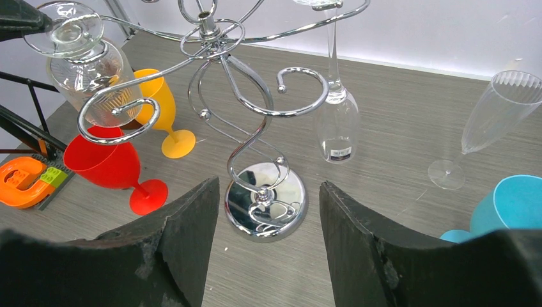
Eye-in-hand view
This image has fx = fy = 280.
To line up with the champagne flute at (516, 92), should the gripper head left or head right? Right.
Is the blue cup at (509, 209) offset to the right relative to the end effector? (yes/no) Yes.
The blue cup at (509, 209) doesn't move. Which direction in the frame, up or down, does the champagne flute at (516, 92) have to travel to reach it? Down.
